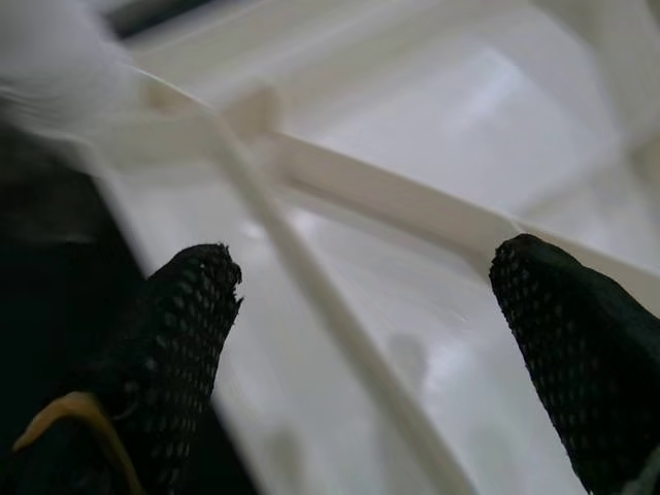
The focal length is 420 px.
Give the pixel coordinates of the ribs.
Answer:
[339, 309]

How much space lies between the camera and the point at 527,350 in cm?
8.4

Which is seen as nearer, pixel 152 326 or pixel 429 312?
pixel 152 326

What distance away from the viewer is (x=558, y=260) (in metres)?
0.080

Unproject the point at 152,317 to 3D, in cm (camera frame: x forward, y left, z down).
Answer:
(6.5, 2.9, 1.2)

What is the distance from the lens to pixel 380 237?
20.1 centimetres

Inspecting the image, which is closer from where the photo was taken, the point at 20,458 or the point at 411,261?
the point at 20,458

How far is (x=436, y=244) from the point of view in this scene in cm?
19.8

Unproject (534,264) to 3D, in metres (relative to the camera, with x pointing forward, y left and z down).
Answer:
(0.081, -0.039, 0.005)

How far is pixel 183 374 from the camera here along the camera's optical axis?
0.067 meters

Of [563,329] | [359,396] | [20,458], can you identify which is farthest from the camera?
[359,396]

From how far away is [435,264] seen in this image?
195 millimetres

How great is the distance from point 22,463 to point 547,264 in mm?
86

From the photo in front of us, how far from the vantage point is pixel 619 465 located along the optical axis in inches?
2.37

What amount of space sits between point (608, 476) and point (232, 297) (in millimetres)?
75

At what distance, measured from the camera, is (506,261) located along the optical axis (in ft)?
0.304

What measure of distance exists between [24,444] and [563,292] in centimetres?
8.3
